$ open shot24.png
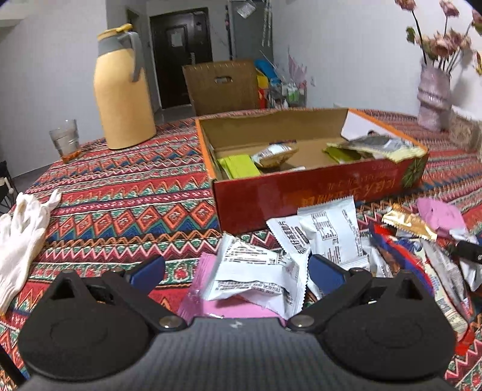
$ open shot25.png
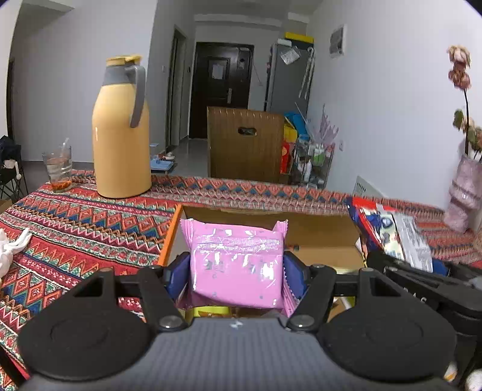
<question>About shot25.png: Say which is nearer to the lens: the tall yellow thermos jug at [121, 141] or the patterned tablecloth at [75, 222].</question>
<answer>patterned tablecloth</answer>
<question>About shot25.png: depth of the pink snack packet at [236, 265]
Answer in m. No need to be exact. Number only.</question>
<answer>0.14</answer>
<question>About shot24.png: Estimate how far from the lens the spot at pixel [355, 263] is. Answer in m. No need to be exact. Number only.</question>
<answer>0.17</answer>
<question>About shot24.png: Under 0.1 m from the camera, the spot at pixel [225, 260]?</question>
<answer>no</answer>
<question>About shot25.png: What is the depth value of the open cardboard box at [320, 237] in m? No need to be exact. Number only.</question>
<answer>0.35</answer>
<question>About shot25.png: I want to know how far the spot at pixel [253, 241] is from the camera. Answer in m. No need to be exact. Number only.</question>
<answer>0.15</answer>
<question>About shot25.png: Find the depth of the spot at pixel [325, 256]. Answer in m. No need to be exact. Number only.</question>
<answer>0.34</answer>
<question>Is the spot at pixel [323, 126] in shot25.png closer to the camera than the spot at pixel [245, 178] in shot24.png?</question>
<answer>no</answer>
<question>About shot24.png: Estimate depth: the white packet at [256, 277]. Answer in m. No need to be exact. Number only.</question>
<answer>0.15</answer>
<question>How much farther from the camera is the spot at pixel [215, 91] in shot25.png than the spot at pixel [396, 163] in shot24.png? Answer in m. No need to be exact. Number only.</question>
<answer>4.00</answer>
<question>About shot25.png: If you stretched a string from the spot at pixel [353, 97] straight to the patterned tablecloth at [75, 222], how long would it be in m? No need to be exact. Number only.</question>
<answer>1.87</answer>
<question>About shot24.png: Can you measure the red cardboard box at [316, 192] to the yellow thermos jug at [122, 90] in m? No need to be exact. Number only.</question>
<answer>0.46</answer>
